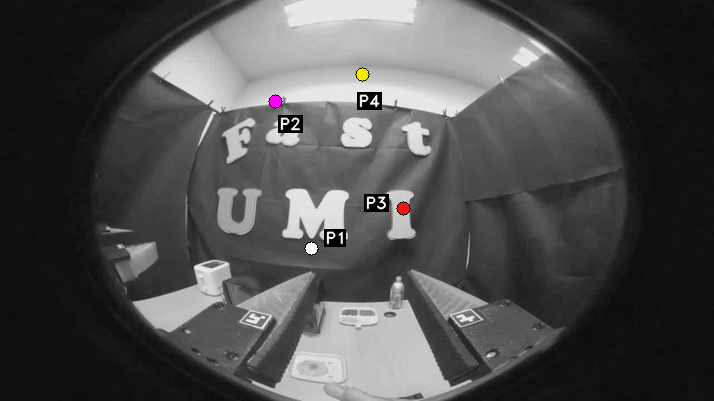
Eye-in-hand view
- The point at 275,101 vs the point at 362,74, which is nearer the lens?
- The point at 275,101
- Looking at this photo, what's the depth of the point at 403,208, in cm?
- 94.9cm
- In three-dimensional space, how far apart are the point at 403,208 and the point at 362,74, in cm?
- 167.6cm
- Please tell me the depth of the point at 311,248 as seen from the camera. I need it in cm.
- 88.1cm
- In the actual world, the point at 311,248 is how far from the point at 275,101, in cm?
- 127.8cm
